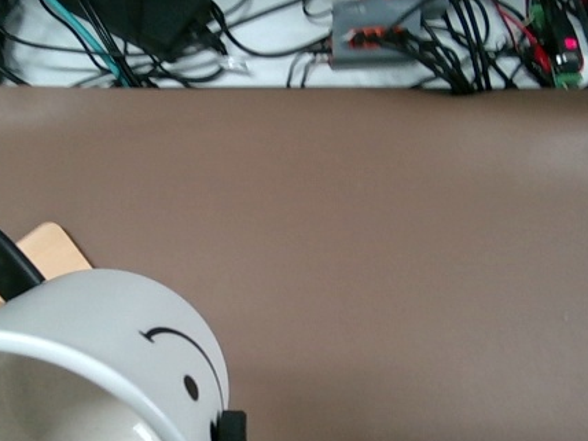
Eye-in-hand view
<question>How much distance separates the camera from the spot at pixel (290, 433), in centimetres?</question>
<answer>46.3 centimetres.</answer>
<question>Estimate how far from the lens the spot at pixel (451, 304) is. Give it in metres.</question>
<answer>0.516 metres.</answer>
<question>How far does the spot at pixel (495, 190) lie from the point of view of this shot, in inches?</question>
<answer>22.1 inches.</answer>
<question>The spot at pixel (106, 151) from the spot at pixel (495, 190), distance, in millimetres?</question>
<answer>398 millimetres.</answer>
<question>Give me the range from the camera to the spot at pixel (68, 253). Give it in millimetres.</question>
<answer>492 millimetres.</answer>
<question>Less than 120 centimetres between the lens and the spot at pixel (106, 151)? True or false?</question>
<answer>True.</answer>
